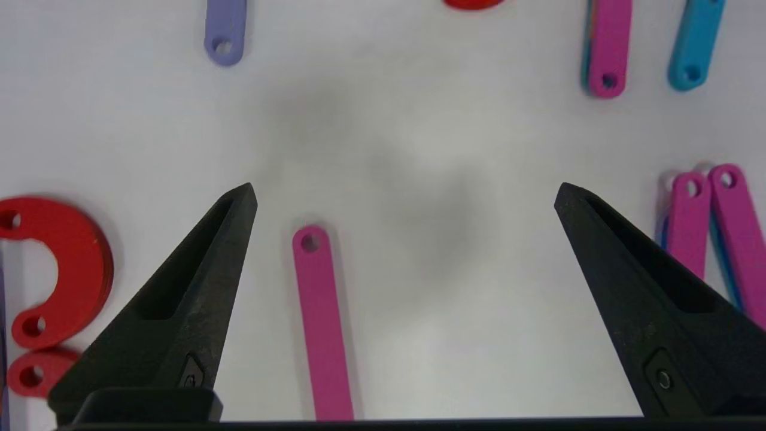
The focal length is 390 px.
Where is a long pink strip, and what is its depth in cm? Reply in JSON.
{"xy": [322, 323], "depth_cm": 18.9}
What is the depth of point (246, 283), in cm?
19.3
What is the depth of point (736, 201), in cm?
21.1
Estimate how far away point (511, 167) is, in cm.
21.1
